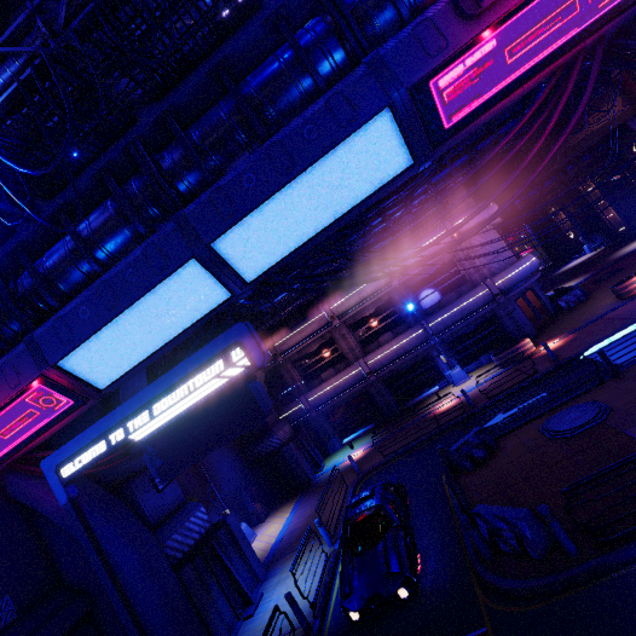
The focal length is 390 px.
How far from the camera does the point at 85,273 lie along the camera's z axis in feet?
30.4

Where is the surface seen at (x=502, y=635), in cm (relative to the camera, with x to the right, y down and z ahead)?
(343, 596, 733)

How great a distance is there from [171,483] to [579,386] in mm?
16400

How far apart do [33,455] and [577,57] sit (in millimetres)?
16459

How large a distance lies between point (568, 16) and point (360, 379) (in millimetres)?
22342

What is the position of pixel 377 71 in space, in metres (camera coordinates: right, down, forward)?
(1.12, -4.70, 7.58)

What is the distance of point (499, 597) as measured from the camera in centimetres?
818

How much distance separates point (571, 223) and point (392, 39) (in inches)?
1965

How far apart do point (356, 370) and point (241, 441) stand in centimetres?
957

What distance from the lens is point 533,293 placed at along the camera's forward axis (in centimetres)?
2816

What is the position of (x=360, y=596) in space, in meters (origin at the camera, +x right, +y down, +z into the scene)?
(1.00, 6.68, 9.20)

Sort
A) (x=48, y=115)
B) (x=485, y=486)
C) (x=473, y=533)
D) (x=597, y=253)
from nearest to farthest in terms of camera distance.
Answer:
(x=473, y=533) < (x=485, y=486) < (x=48, y=115) < (x=597, y=253)

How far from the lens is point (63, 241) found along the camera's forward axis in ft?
30.5

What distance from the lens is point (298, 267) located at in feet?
30.3

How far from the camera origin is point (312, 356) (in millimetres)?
29262

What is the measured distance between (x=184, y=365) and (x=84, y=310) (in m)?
3.88

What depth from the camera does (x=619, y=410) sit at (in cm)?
1197

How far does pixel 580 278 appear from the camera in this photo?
117ft

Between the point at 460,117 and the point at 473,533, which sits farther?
the point at 473,533

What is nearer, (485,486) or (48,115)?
(485,486)

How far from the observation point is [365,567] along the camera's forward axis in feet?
32.1

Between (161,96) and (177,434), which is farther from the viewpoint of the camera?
(161,96)

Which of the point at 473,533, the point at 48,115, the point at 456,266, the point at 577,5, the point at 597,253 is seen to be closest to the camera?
the point at 577,5
